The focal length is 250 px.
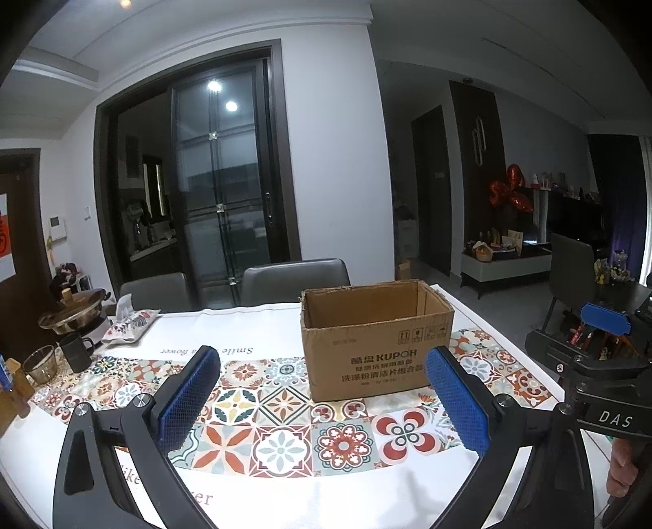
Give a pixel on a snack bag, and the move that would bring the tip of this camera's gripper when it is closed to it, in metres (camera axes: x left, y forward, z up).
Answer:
[131, 324], offset (0.581, 0.455, -0.108)

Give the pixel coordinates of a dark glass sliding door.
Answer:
[222,183]

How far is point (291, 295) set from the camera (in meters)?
0.826

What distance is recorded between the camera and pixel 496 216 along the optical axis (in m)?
2.223

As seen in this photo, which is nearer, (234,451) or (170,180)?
(234,451)

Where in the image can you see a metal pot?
(78, 311)

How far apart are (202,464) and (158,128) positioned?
11.581ft

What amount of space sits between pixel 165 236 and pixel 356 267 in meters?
2.780

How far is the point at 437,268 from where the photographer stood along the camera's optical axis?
309.5 centimetres

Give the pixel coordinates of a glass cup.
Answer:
(41,364)

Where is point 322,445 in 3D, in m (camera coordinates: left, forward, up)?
(0.000, 0.300, -0.241)

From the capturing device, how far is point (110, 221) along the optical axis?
4.593ft

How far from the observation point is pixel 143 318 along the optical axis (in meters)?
0.661

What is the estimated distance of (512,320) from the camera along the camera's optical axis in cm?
167.4

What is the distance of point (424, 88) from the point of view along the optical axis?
7.312 feet

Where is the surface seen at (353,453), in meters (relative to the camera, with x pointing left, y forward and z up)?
(-0.042, 0.281, -0.242)

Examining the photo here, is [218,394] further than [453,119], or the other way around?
[453,119]

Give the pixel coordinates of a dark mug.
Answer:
(75, 350)

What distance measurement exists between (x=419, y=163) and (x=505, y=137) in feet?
4.388

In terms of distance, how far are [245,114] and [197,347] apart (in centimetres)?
144.1

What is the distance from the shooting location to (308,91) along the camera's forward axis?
1.202m

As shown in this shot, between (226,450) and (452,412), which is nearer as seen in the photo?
(452,412)

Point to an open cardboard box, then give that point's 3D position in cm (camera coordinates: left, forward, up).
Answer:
[377, 338], at (-7.6, 33.8, -8.6)
